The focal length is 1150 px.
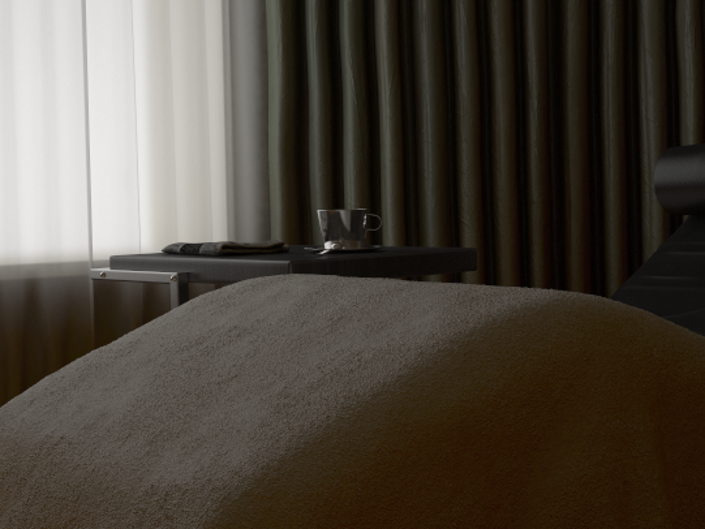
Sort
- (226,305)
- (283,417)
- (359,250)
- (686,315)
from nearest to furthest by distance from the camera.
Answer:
(283,417), (226,305), (686,315), (359,250)

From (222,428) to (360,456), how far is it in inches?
5.9

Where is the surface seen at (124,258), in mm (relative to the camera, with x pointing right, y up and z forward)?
(-441, 11, 2198)

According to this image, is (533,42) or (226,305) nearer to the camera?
(226,305)

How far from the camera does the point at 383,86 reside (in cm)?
302

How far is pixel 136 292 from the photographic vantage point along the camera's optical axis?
2.91 m

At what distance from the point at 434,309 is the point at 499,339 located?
108 mm

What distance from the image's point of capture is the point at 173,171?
2972 mm

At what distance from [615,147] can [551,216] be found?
25 centimetres

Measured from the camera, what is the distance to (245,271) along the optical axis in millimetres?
1958

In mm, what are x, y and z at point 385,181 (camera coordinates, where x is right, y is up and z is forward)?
(84, 218, 3030)

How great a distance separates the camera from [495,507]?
1134 mm

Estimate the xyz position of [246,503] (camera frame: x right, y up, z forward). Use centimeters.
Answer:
(-9, -20, 99)

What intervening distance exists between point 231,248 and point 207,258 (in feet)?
0.33

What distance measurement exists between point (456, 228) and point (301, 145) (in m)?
0.48

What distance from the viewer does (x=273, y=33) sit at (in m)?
3.08

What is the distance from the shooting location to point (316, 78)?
10.0 feet

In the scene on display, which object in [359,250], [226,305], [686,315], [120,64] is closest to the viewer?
[226,305]

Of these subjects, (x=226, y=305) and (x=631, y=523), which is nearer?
(x=631, y=523)

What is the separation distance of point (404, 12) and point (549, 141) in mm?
516

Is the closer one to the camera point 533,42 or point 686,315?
point 686,315

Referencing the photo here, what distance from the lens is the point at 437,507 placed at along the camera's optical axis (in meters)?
1.09

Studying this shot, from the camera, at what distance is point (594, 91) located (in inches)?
123
